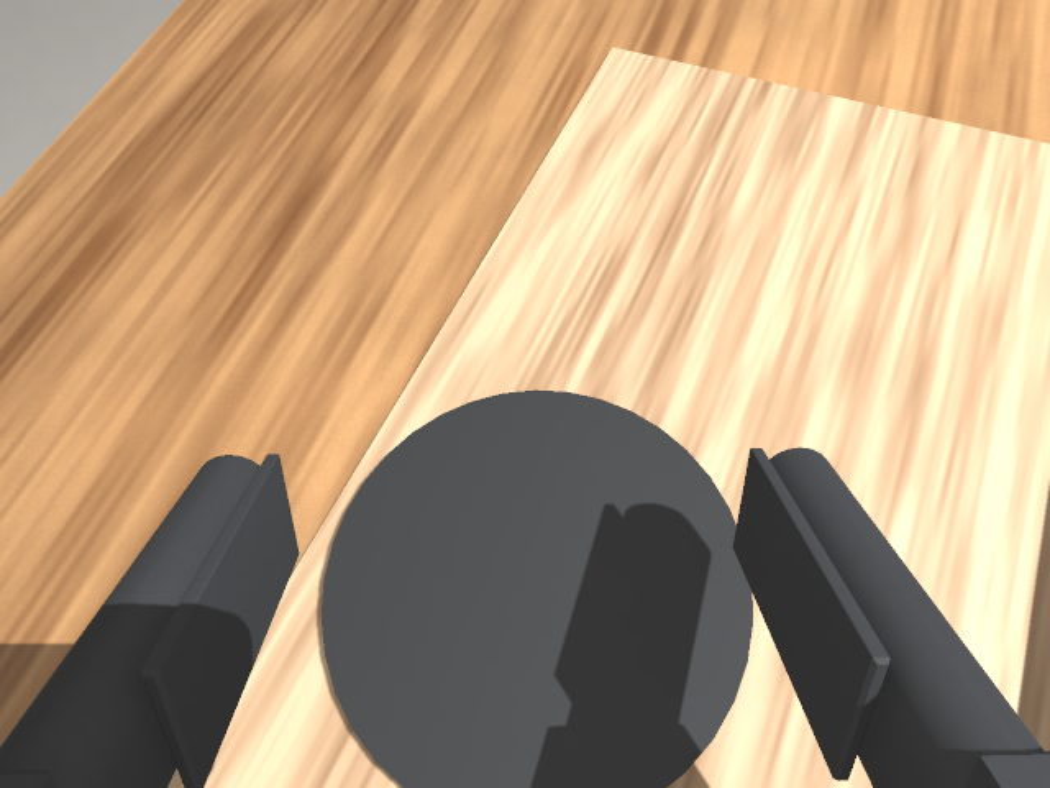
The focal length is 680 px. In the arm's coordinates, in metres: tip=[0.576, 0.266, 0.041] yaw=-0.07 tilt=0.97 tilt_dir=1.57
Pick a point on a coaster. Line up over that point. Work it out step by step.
Coaster: at (537, 601)
Spot straight below the gripper: (533, 553)
Error right in the picture ~ 0.001 m
Error up in the picture ~ -0.010 m
Picture right, in the arm's axes = (cos(yaw), sin(yaw)) = (cos(-0.07), sin(-0.07)) = (0.998, -0.070)
Picture up, in the arm's axes = (-sin(yaw), cos(yaw)) = (0.070, 0.998)
Move = error right * picture right + error up * picture up = 0.001 * (0.998, -0.070) + (-0.010) * (0.070, 0.998) = (0.000, -0.010) m
Goal = tip + move = (0.576, 0.266) + (0.000, -0.010) = (0.576, 0.256) m
Length of the move = sqrt(0.000**2 + (-0.010)**2) = 0.010 m
Lined up before moving (within 0.02 m)? 0.010 < 0.02, so yes
